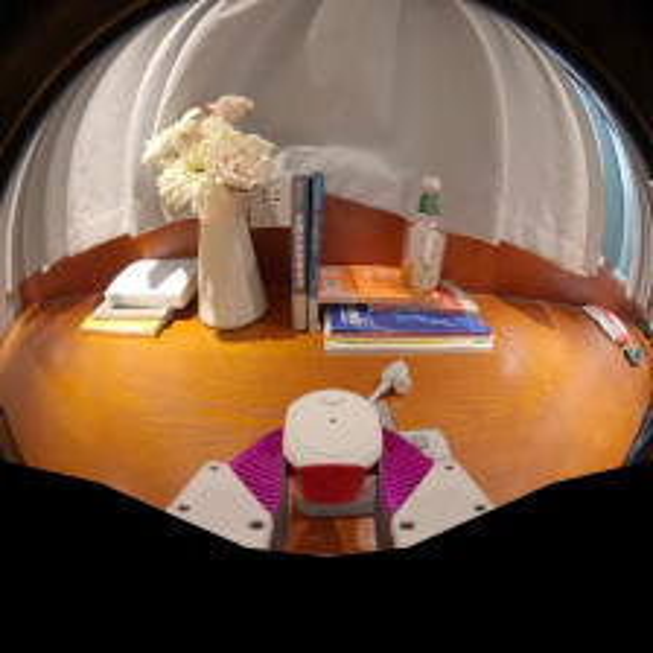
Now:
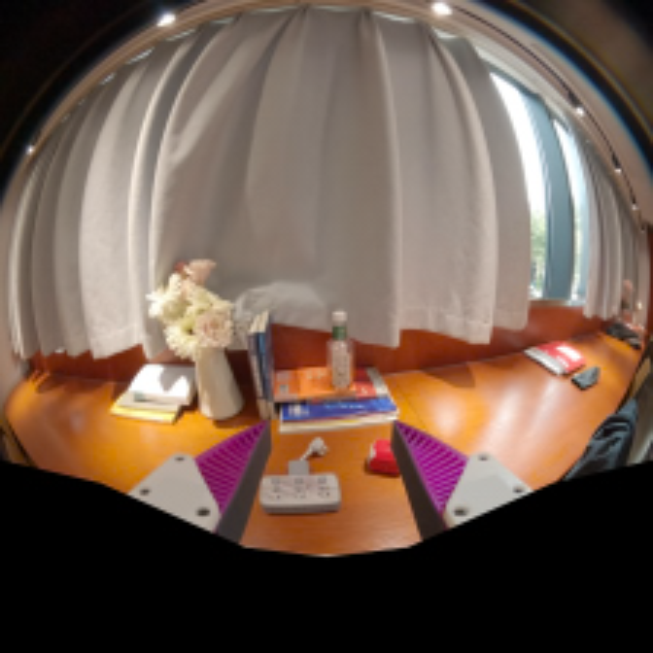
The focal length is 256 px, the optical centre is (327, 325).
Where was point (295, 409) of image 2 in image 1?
[351, 316]
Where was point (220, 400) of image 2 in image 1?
[230, 295]
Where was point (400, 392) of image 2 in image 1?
[483, 315]
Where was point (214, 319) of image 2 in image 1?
[241, 149]
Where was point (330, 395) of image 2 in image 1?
[404, 299]
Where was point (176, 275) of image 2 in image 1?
[194, 110]
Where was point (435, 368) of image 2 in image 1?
[510, 298]
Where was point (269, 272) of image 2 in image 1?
[324, 130]
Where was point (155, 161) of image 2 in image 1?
out of view
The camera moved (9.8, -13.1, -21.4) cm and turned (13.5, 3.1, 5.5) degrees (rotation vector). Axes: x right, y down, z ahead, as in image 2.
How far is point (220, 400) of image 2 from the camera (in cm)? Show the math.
Match in image 1: (230, 295)
Lens distortion: too large to triangulate
Depth ≈ 59.1 cm
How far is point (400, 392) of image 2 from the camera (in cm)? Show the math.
Match in image 1: (483, 315)
Lens distortion: too large to triangulate
Depth ≈ 70.3 cm
